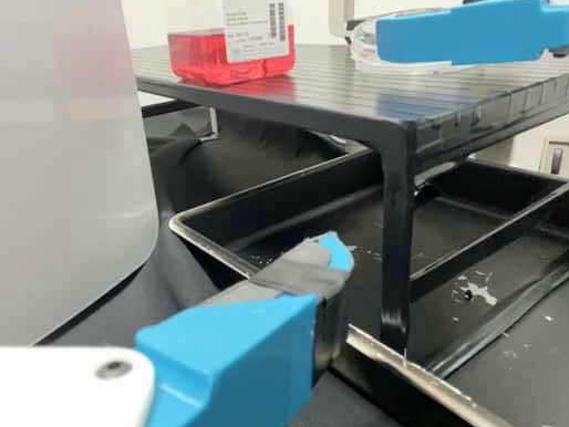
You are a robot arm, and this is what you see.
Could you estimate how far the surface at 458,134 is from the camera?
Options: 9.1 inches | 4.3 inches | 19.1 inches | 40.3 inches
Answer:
9.1 inches
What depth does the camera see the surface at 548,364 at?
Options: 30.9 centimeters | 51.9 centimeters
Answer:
30.9 centimeters
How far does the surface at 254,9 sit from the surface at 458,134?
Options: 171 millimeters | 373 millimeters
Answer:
171 millimeters
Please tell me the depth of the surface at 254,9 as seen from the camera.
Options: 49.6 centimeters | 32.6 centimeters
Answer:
32.6 centimeters
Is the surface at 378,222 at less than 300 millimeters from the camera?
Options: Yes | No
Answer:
No
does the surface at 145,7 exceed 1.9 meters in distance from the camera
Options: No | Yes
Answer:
No
